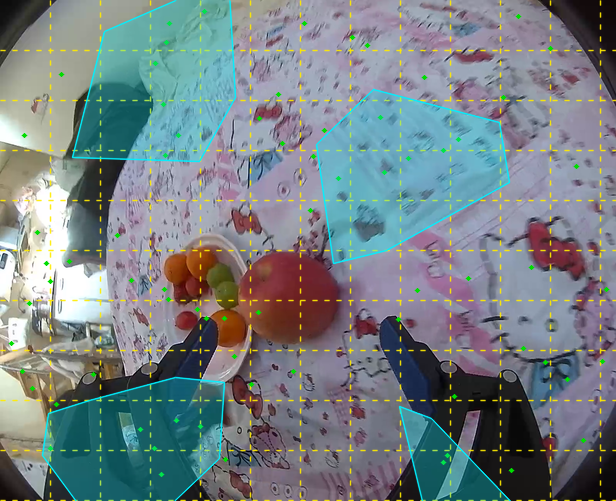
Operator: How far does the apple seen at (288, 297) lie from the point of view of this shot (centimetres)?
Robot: ~16.6cm.
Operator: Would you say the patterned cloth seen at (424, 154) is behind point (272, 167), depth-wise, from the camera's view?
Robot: No.
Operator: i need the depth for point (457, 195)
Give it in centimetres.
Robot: ~14.0cm.
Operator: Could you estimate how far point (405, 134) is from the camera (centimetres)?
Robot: ~16.7cm.
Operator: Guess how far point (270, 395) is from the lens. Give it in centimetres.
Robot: ~21.8cm.
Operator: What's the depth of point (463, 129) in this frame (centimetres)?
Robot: ~13.6cm.
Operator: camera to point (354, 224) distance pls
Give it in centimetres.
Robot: ~19.5cm.
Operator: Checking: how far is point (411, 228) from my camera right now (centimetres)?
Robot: ~16.3cm.
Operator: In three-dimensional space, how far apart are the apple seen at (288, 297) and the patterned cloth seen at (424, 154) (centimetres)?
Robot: ~15.4cm.
